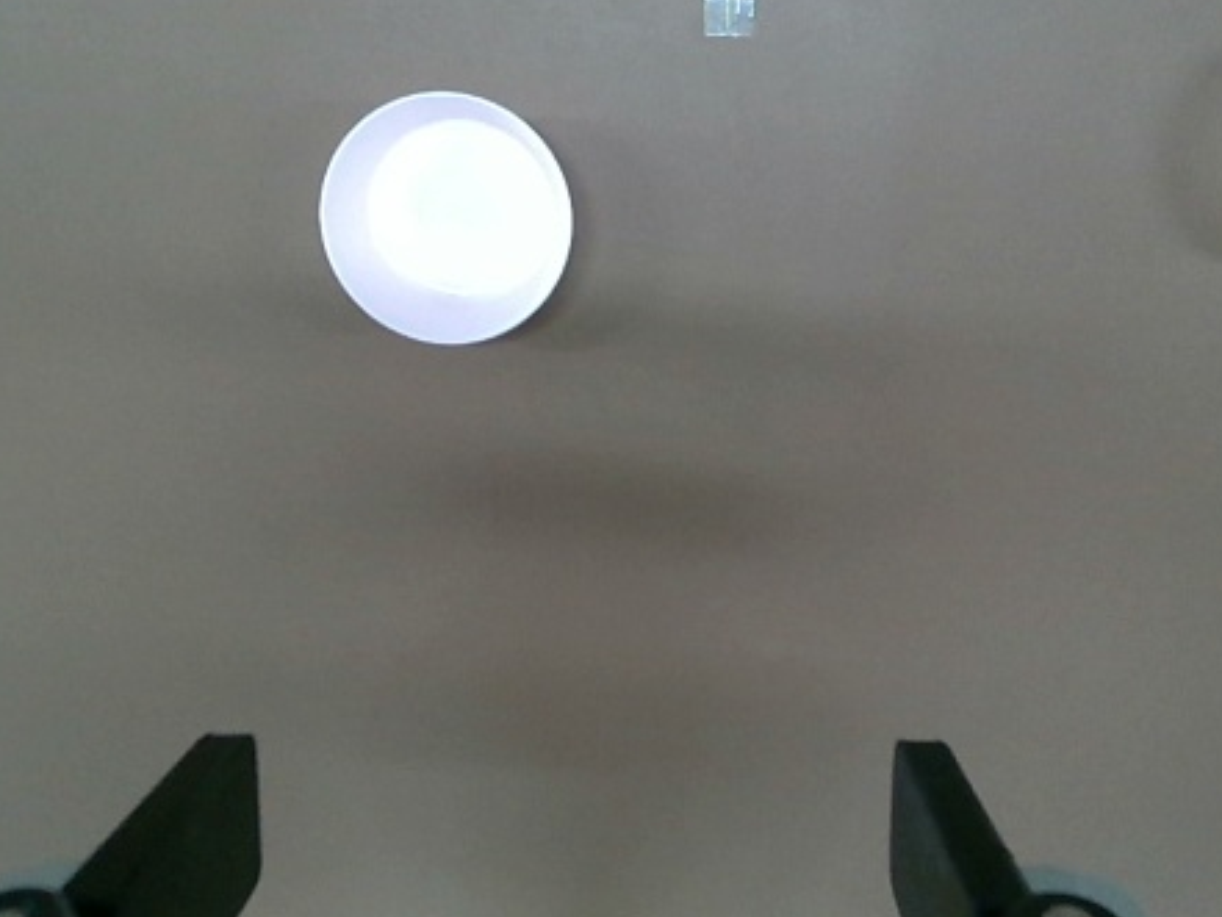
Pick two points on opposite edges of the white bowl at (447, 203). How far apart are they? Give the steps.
Real size: about 12.3 cm
Edges: (355, 126), (535, 306)
Size in pixels = sqrt((535 - 355)^2 + (306 - 126)^2) = 255 px
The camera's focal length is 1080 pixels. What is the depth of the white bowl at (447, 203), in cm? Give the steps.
Distance = focal length * real size / size in pixels = 1080 * 12.3 / 255 = 52.1 cm
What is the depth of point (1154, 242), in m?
0.554
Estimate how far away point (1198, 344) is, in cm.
56.6
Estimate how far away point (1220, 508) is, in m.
0.586
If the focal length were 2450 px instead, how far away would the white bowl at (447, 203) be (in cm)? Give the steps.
Distance = focal length * real size / size in pixels = 2450 * 12.3 / 255 = 118.2 cm
